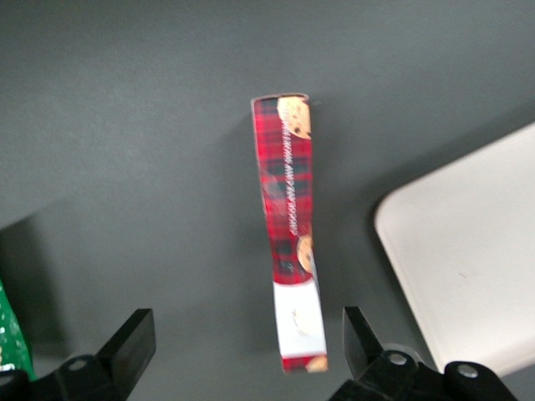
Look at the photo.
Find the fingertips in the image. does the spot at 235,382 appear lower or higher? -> The spot at 235,382 is lower in the image.
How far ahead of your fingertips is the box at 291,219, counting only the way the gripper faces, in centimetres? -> Around 9.1 cm to go.
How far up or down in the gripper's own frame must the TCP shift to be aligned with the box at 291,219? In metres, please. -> It's 0.027 m up.
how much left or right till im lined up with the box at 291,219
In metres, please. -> Roughly 0.029 m right for the box at 291,219.
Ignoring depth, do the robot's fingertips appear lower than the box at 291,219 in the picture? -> Yes.
